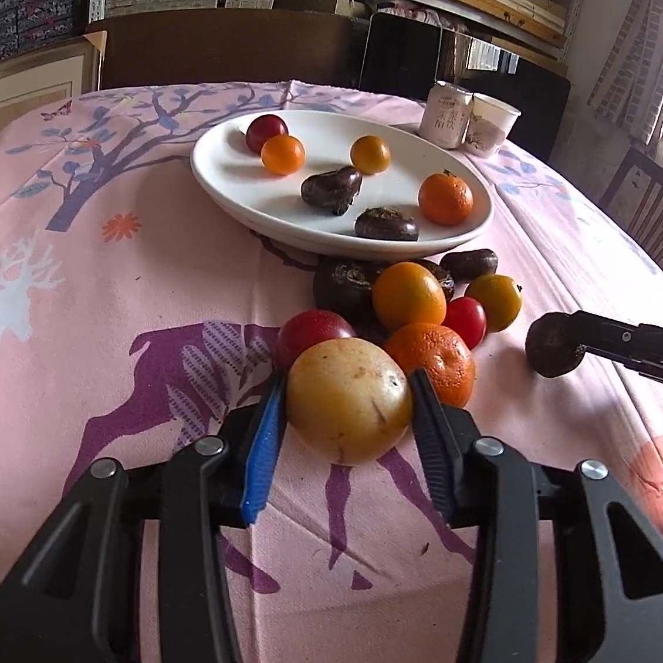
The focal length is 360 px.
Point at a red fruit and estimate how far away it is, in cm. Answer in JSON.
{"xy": [310, 330], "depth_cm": 15.0}
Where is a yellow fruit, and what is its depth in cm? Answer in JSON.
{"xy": [348, 400], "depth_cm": 9.9}
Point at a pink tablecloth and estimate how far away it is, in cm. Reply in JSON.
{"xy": [58, 374], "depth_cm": 13.5}
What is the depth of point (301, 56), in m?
0.98
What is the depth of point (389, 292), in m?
0.18
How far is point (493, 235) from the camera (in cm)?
31.1
